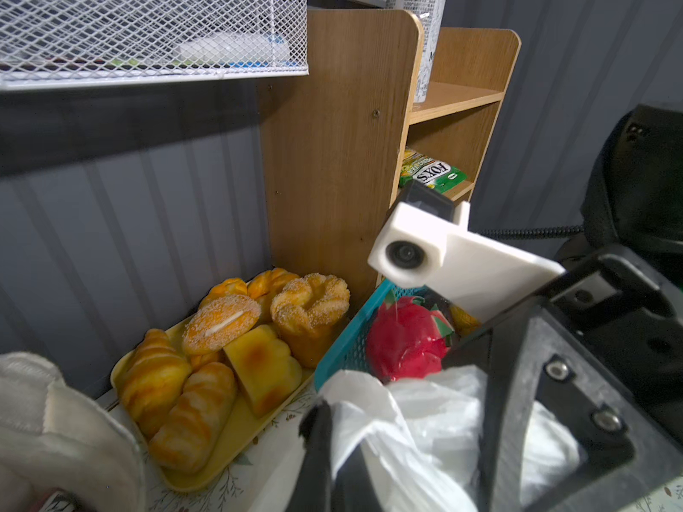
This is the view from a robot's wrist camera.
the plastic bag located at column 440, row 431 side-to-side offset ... 4.1 centimetres to the right.
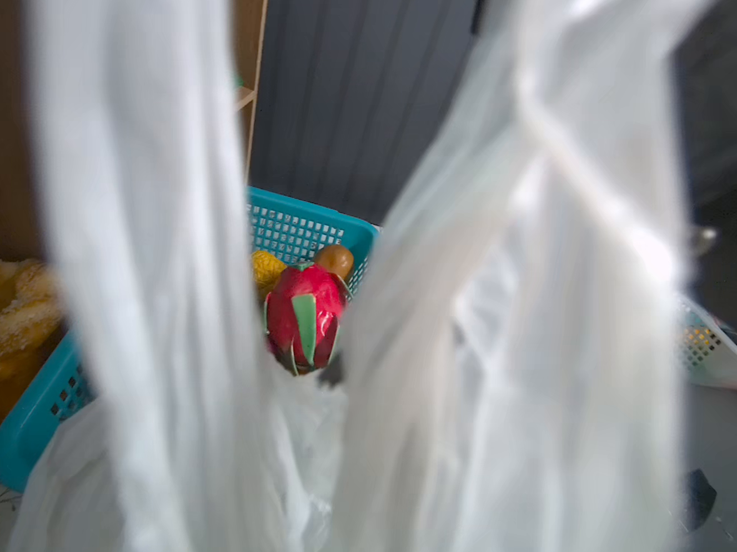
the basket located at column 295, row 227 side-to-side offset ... 6.8 centimetres to the left.
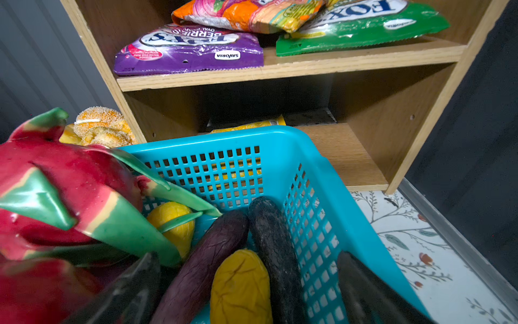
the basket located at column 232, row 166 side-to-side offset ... 1.8 centimetres to the left.
